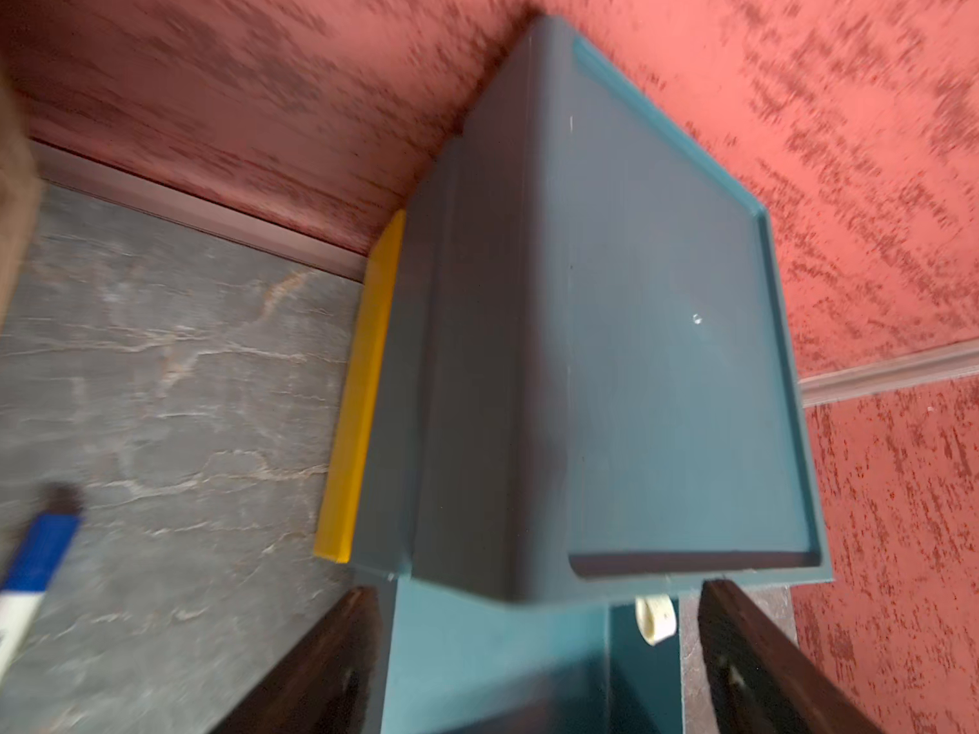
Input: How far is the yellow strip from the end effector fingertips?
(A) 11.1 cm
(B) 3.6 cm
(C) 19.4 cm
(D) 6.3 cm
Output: C
